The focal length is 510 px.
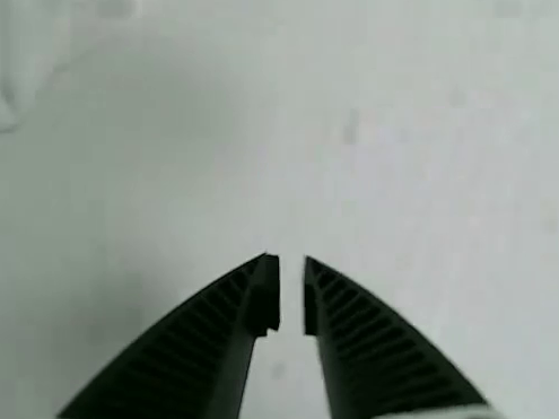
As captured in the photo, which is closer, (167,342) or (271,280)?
(167,342)

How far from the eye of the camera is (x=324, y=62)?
0.624ft

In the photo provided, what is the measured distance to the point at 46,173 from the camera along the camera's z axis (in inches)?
8.40

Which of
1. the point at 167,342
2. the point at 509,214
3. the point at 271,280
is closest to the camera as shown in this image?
the point at 167,342

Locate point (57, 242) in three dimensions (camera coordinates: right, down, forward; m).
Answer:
(-0.091, 0.013, 0.215)

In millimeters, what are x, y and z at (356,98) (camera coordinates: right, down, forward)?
(29, -42, 189)

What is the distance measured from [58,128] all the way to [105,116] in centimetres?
2.1

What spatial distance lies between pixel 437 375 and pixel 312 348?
0.114m

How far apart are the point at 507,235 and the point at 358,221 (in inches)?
2.13

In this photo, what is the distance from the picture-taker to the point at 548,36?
17.6 cm

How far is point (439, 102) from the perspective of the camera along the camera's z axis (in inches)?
7.25

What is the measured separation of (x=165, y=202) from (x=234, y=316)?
10.4 cm

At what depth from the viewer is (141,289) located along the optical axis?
0.210m

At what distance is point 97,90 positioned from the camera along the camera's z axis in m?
0.207

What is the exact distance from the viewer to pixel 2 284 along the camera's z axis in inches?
8.68

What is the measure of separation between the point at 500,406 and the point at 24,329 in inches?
7.56

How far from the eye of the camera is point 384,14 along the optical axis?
0.608 feet

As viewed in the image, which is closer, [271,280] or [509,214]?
[271,280]

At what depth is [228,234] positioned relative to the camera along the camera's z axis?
20.2cm

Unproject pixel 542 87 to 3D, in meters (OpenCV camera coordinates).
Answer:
(0.094, -0.043, 0.177)

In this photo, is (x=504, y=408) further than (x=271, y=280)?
Yes

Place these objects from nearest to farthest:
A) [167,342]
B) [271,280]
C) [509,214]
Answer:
[167,342] → [271,280] → [509,214]

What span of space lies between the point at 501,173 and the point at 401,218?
0.129 ft
